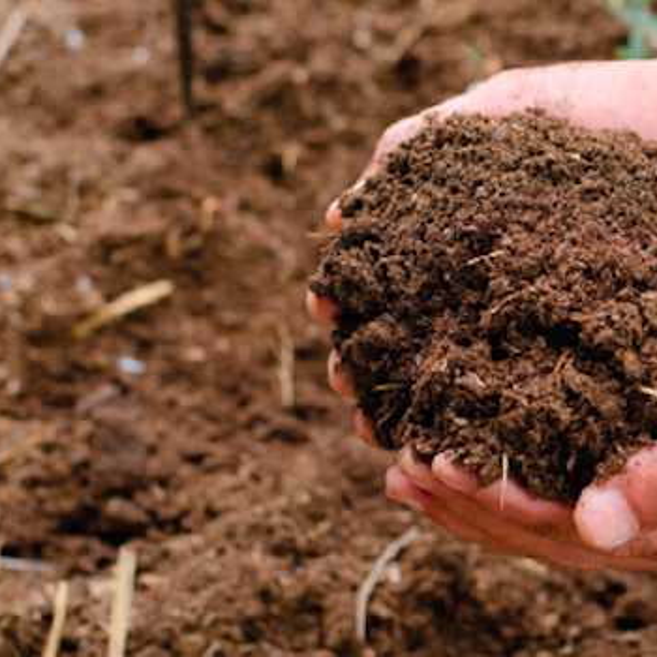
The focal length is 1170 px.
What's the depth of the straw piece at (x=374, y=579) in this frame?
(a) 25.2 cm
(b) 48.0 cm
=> b
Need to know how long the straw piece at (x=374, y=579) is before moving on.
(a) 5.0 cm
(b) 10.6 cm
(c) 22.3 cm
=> a
